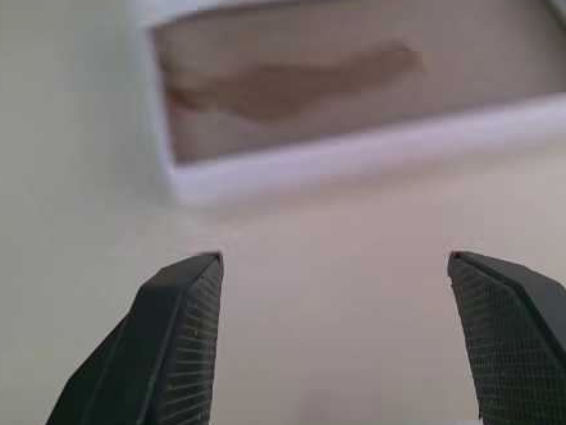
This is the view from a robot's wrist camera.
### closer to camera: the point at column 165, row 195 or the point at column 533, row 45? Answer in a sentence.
It's the point at column 165, row 195.

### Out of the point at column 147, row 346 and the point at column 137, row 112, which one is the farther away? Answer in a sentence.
I'd go with the point at column 137, row 112.

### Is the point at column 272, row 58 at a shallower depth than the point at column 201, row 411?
no

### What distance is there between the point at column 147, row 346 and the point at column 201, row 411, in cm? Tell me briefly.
Around 1.9cm, point to point.

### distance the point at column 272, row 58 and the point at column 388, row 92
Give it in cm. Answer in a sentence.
It comes to 4.9cm.

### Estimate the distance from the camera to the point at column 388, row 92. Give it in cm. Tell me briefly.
19.9cm, roughly.

